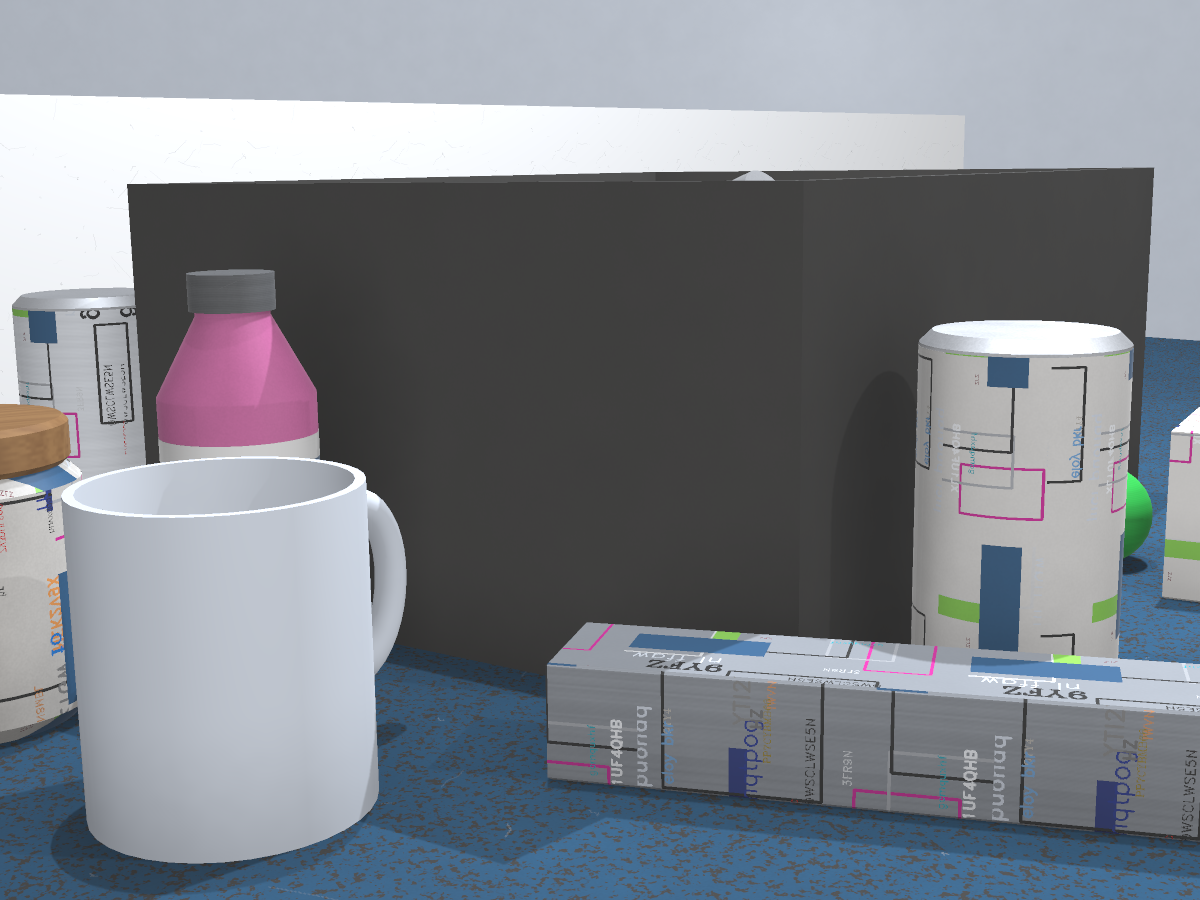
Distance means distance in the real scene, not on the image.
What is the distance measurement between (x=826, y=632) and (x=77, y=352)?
0.35 metres

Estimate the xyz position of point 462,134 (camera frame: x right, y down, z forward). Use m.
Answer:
(-0.104, -0.239, 1.161)

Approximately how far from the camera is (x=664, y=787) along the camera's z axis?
0.44 meters

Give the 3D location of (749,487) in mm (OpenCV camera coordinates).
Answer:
(47, 12, 479)

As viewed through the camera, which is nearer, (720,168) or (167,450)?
(167,450)

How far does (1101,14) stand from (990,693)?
131.38 inches

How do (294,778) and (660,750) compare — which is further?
(660,750)

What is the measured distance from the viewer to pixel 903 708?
0.41 meters

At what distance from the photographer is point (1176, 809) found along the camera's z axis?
39.9cm

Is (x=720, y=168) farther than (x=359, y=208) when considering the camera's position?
Yes

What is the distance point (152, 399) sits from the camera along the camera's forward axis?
0.63 m

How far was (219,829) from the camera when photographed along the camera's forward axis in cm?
39.4

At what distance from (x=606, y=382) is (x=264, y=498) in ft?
0.39

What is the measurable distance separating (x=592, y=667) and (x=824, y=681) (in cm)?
6.5

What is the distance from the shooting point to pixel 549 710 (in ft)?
1.45

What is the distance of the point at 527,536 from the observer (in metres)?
0.53

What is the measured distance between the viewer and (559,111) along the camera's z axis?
1.23 metres
